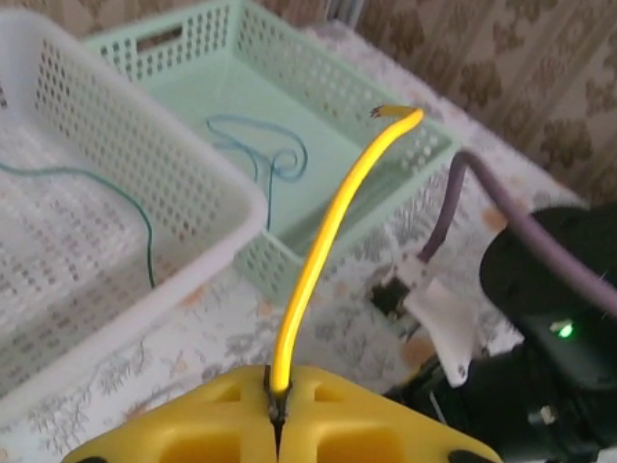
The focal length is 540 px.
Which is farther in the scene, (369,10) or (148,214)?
(369,10)

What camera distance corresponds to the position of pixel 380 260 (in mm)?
538

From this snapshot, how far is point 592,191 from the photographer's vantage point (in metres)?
0.72

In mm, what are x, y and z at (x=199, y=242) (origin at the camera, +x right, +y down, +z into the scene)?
(-94, 9, 457)

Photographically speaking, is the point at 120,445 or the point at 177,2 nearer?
the point at 120,445

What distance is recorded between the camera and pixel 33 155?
1.643 ft

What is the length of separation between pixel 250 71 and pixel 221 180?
31.3 cm

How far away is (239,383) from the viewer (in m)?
0.09

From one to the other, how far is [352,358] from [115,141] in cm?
28.3

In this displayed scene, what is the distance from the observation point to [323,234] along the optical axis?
0.275 feet

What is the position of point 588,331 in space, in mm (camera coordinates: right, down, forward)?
(108, 38, 219)

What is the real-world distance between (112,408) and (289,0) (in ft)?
2.05

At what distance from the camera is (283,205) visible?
21.64 inches

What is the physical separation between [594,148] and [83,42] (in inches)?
24.43

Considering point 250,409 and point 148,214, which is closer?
point 250,409

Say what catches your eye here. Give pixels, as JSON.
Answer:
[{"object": "white basket", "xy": [166, 279]}, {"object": "mint-green basket", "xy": [373, 100]}, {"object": "blue cable", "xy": [256, 148]}, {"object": "dark green cable", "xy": [28, 172]}, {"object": "yellow cable", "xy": [320, 259]}]

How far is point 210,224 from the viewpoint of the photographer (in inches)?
17.31

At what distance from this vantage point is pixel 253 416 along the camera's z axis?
0.245ft
